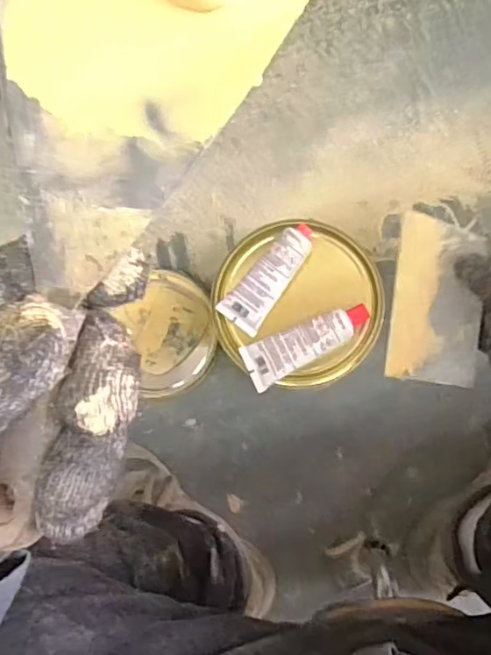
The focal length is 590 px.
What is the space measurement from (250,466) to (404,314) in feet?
0.867

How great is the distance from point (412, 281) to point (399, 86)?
1.115 ft

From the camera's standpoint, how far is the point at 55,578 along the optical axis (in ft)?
1.135

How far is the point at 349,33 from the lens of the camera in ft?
2.426

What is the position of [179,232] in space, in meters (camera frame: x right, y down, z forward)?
(-0.079, -0.112, 0.710)

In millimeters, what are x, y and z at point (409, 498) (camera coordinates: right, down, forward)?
(182, 189, 646)

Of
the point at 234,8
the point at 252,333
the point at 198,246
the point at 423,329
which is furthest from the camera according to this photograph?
the point at 198,246

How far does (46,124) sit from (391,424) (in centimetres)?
55.8

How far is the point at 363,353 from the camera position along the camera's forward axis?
22.11 inches

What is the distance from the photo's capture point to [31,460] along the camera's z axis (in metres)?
0.189

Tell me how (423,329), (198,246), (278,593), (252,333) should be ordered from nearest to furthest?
(423,329), (252,333), (278,593), (198,246)

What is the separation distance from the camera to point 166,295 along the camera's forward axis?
2.287 feet

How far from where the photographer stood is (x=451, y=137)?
712 mm

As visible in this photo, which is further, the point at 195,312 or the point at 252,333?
the point at 195,312

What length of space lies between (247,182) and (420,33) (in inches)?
11.23

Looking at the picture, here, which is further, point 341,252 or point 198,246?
point 198,246

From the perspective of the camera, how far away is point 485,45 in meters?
0.732

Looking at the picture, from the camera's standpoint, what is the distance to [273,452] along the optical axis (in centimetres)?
66.3

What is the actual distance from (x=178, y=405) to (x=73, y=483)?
0.500 metres

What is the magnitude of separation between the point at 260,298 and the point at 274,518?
0.861ft

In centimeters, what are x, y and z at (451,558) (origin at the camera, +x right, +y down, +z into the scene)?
(19.7, 22.0, 55.3)

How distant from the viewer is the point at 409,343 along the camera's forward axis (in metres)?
0.506

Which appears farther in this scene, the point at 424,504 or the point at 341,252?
the point at 424,504
